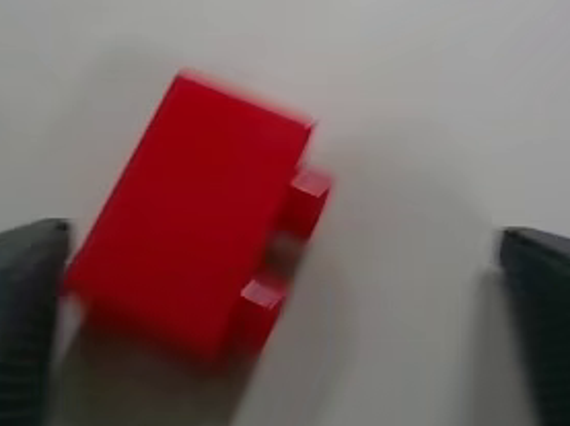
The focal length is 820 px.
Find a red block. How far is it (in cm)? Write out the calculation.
Pixel: (167, 270)
Opposite edges: (154, 339), (252, 102)
Apparent span = √((252 - 154)² + (339 - 102)²) = 256 px
Real span ≈ 3.2 cm
Depth = focal length · real span / apparent span = 820 · 3.2 / 256 = 10.2 cm
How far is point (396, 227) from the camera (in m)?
0.108
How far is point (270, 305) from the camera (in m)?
0.095
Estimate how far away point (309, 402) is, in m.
0.102
